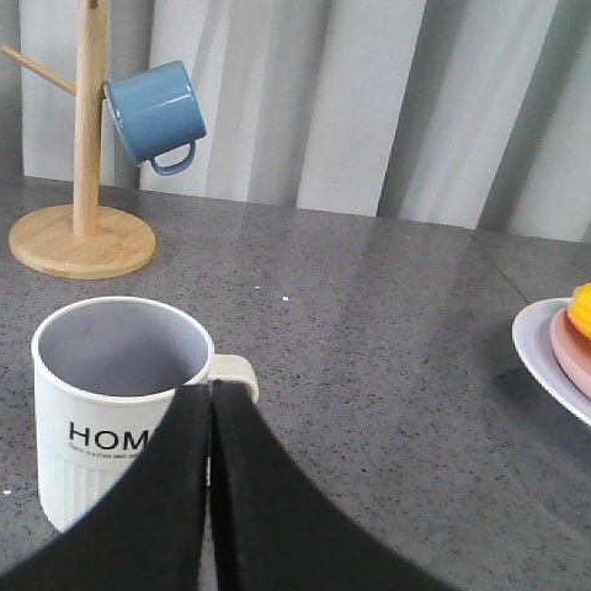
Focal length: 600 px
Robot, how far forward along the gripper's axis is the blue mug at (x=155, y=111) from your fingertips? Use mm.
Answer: The blue mug at (x=155, y=111): 399 millimetres.
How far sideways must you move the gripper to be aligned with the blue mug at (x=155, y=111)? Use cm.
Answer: About 4 centimetres to the left.
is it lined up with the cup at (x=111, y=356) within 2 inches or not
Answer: no
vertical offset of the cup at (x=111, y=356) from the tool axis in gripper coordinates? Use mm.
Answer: The gripper should go 80 millimetres down.
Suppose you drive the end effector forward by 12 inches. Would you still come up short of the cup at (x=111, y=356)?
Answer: no
